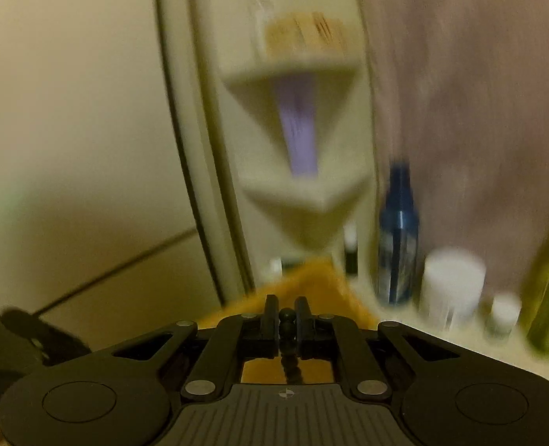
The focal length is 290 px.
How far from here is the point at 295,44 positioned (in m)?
0.227

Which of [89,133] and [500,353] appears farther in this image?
[89,133]

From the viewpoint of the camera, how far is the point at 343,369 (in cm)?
6.2

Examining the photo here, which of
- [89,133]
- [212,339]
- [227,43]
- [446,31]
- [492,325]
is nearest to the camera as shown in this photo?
[212,339]

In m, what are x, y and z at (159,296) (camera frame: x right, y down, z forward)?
(-0.227, 0.142, 0.535)

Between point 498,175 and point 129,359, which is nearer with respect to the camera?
point 129,359

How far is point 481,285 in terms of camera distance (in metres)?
0.218

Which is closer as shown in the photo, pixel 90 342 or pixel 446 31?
pixel 446 31

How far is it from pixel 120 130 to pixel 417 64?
0.433 meters

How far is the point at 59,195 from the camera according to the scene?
375mm

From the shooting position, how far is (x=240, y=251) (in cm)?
59.3

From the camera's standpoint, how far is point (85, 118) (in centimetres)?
37.5

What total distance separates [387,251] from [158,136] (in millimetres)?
412

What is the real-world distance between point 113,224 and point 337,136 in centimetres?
38.1

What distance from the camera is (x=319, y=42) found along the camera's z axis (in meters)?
0.223

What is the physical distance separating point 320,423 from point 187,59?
1.653 ft

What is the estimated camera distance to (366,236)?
1.142ft

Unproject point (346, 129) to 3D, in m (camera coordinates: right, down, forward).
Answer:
(0.081, -0.106, 0.315)

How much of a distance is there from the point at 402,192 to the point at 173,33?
1.451ft

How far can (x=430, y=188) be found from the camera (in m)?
0.255

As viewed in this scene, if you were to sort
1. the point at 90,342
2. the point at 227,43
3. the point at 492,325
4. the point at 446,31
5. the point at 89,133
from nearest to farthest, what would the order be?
1. the point at 446,31
2. the point at 492,325
3. the point at 227,43
4. the point at 89,133
5. the point at 90,342

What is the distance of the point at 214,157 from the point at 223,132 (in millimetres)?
196

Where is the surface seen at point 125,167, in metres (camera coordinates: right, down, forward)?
(-0.250, -0.095, 0.443)
